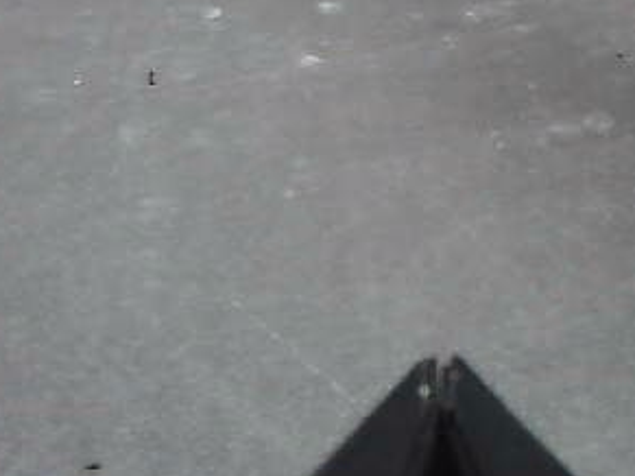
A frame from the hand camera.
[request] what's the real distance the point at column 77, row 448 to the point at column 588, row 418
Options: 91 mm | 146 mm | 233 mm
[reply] 146 mm
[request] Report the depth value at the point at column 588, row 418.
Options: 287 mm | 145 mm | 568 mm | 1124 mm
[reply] 287 mm
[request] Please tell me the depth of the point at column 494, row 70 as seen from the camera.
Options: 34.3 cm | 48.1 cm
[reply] 48.1 cm
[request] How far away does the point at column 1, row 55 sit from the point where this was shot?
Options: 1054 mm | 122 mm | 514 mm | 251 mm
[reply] 514 mm
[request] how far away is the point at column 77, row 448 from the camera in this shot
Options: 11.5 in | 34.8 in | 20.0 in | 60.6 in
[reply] 11.5 in
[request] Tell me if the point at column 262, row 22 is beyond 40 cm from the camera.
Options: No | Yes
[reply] Yes
